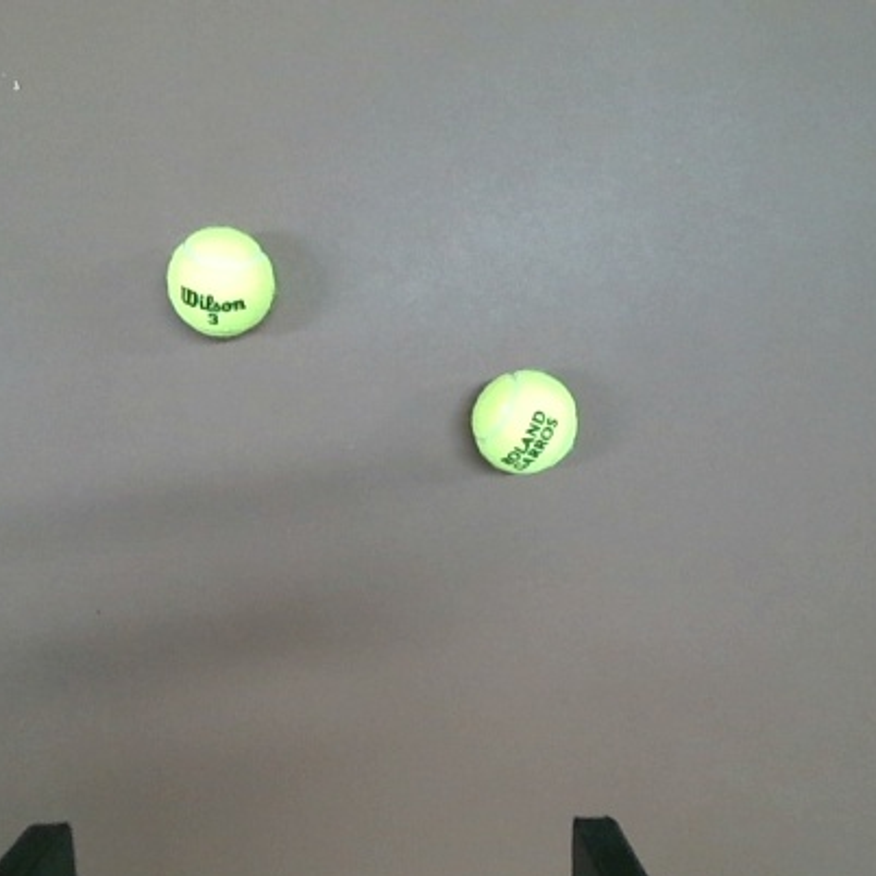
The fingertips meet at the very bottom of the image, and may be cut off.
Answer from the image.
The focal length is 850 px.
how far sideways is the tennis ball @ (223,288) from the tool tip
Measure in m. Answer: left by 0.082 m
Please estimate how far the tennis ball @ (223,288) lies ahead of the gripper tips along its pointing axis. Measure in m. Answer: 0.378 m
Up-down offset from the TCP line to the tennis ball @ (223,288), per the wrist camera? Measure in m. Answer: up by 0.164 m
